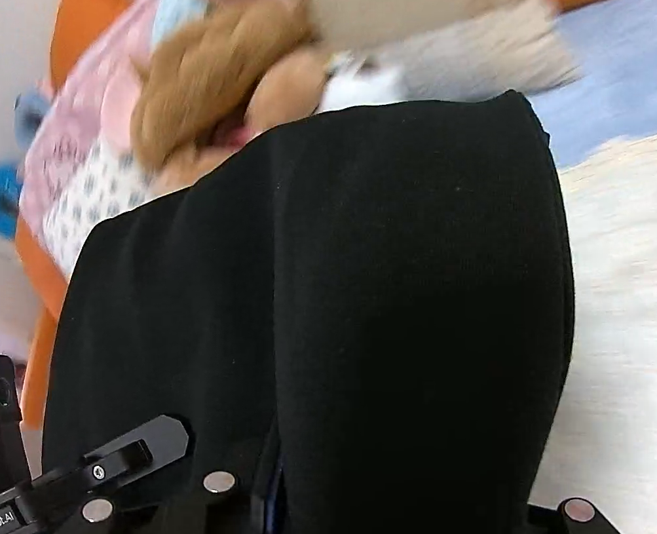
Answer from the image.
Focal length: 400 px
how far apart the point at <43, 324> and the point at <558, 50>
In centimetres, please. 161.6cm.
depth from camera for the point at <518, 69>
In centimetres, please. 48.9cm.
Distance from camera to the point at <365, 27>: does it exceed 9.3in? Yes.
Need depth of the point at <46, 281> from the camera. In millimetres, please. 1104mm.
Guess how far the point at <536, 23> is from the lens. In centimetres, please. 44.7cm.
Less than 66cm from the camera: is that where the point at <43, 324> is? No.
